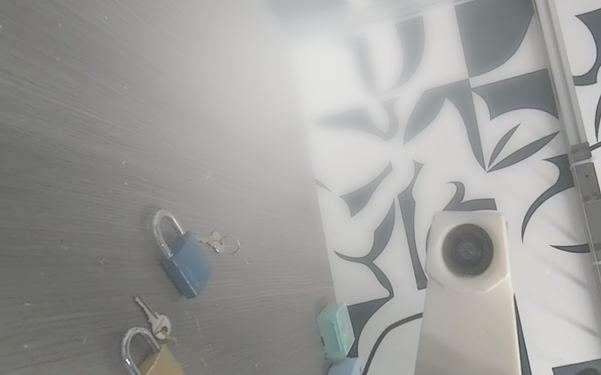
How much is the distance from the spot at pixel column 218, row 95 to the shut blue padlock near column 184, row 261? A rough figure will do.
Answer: 0.21 meters
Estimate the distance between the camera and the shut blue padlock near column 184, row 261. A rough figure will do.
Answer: 0.36 meters
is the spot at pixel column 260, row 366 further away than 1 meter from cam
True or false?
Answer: False
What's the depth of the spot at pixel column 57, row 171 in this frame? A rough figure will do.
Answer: 0.30 meters
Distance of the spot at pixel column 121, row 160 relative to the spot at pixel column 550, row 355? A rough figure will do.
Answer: 0.66 meters
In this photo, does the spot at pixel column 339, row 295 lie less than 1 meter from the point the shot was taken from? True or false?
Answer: True
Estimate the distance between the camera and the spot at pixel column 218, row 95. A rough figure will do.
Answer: 0.52 meters
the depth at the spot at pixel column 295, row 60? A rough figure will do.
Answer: 0.90 meters
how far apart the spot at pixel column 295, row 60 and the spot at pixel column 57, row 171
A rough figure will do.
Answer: 0.65 meters
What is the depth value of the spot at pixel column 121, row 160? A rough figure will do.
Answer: 0.35 meters
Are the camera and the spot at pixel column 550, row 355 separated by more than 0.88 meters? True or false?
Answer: False
